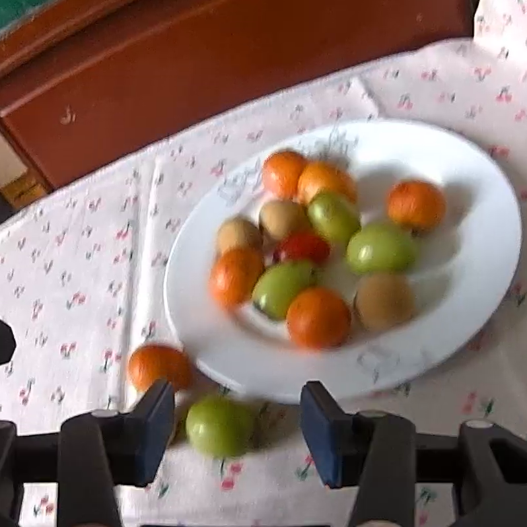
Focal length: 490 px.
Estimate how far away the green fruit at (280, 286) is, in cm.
24.9
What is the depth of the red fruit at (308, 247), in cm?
25.9
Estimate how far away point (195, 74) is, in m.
0.39
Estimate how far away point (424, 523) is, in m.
0.16
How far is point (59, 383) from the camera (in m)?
0.30
